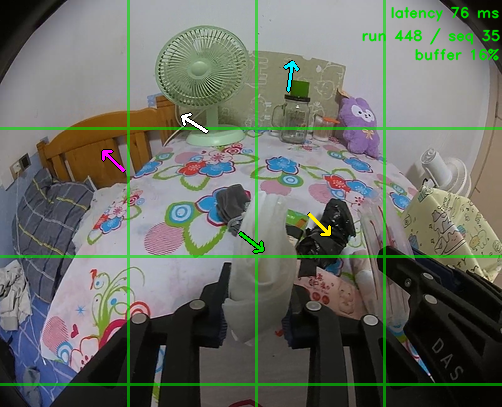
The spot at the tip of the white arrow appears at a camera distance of 58 centimetres.
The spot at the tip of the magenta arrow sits 60 centimetres from the camera.
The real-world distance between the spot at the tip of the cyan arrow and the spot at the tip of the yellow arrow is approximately 58 centimetres.
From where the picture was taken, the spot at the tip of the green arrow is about 7 centimetres away.
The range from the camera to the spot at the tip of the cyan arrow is 46 centimetres.
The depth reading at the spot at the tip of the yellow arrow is 21 centimetres.
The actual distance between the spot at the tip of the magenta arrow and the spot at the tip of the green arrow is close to 88 centimetres.
